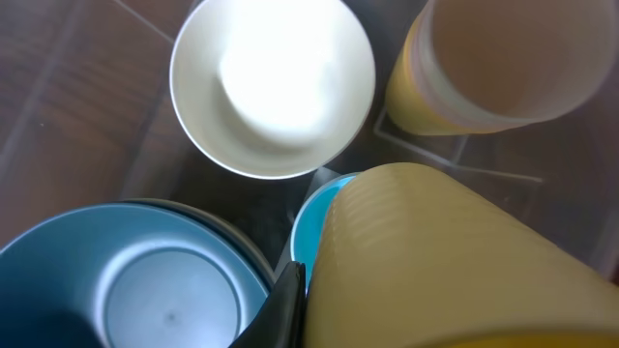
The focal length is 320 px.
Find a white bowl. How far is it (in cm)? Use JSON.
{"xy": [274, 80], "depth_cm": 22.3}
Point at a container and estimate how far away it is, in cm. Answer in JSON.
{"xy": [504, 63], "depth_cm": 12.9}
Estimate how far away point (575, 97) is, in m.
0.13
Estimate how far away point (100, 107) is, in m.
0.25
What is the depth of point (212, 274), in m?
0.22
